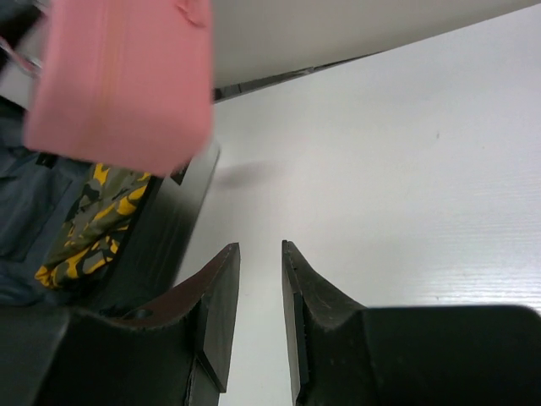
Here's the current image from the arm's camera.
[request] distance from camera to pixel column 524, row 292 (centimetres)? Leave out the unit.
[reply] 30.0
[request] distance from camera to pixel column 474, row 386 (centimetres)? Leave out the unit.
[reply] 2.9
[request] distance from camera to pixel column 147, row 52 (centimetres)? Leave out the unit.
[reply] 28.4
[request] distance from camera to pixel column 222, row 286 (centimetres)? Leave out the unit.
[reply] 10.3
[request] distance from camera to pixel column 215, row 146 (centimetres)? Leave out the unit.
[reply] 60.4
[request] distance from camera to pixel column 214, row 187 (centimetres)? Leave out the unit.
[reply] 58.3
